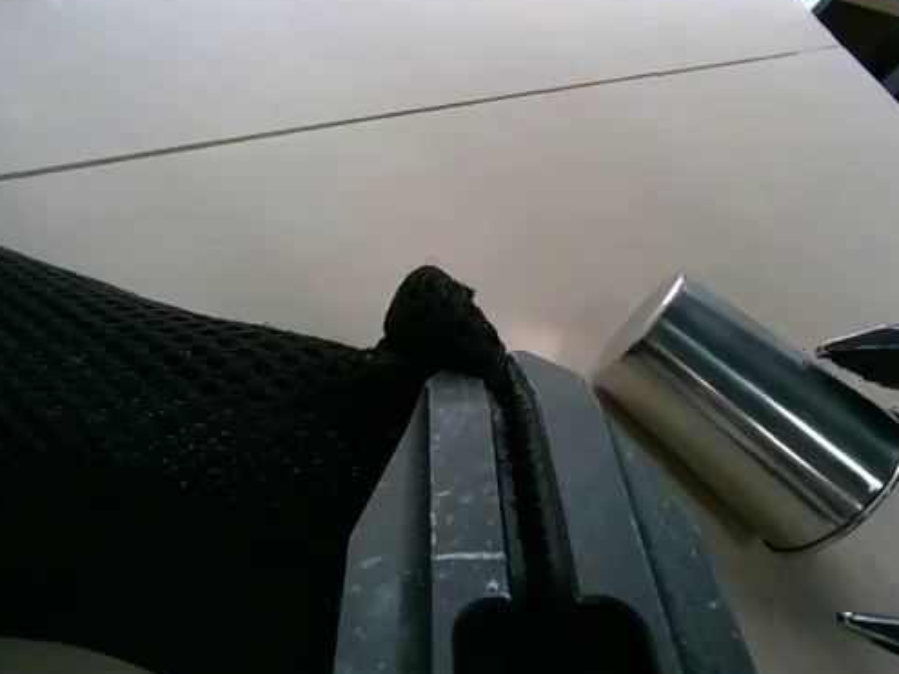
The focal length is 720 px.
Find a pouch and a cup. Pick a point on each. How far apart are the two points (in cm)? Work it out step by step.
Pouch: at (79, 451), depth ≈ 12.0 cm
Cup: at (750, 415), depth ≈ 21.9 cm
Gap across the image ≈ 15.8 cm
Depth gap = 21.9 − 12.0 = 9.9 cm
Distance = √(gap across the image² + depth gap²) = √(15.8² + 9.9²) = 18.6 cm
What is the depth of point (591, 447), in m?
0.072
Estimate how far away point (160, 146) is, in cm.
21.9
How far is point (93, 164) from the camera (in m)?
0.206
